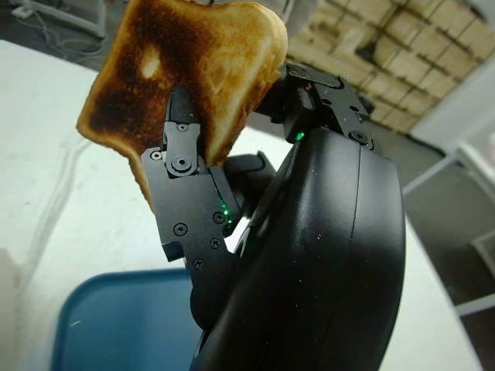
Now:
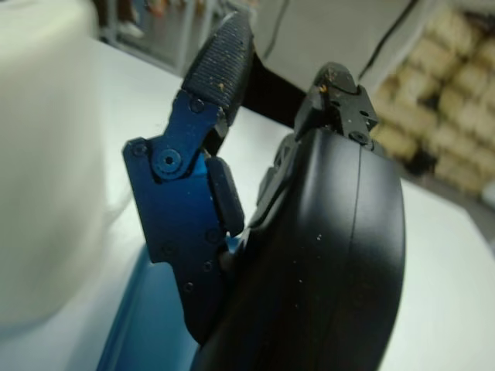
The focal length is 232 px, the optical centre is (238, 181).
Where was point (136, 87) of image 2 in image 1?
[33, 101]
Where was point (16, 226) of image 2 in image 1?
out of view
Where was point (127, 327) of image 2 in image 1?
out of view
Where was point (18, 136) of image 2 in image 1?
out of view
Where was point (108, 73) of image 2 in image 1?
out of view
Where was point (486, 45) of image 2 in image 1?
out of view
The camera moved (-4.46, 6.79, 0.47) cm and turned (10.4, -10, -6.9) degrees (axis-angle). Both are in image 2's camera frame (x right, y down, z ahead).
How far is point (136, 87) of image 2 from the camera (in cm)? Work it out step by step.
Same point in image 1: (33, 101)
Lens distortion: small
With the camera's turn undone = (33, 101) rotated by (-10.4, 10, 6.9) degrees = (110, 134)
Disparity in y = 134 - 87 = 47 px
Pixels from centre = 134 - 181 = -47 px
Depth = (focal length * move down - pixels from centre * move ahead) / disparity = (232 * 6.79 - (-47) * 0.47) / 47 = (1575.28 - (-22.09)) / 47 = 1597.37 / 47 = 34.0 cm
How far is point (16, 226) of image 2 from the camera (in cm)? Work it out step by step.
Same point in image 1: out of view, so can't triangulate
Estimated depth ~ 8.6 cm
